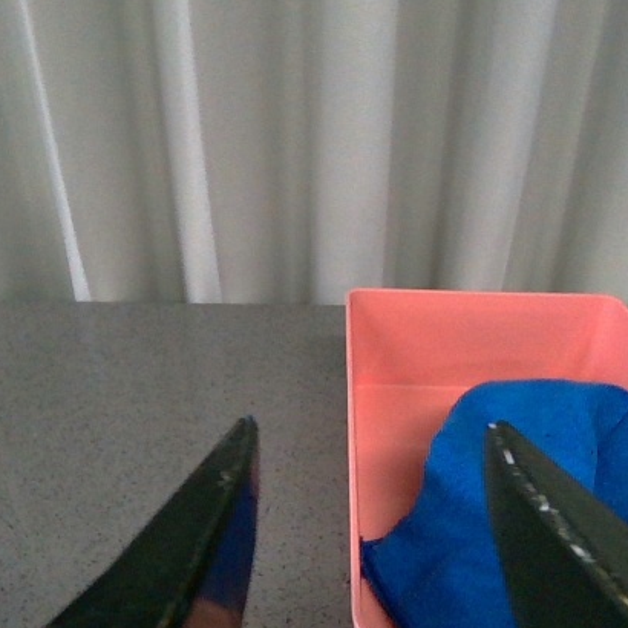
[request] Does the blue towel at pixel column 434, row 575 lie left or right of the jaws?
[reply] right
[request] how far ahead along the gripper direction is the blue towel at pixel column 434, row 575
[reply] 167 mm
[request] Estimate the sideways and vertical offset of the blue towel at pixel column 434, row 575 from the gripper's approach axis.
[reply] right: 69 mm and down: 270 mm
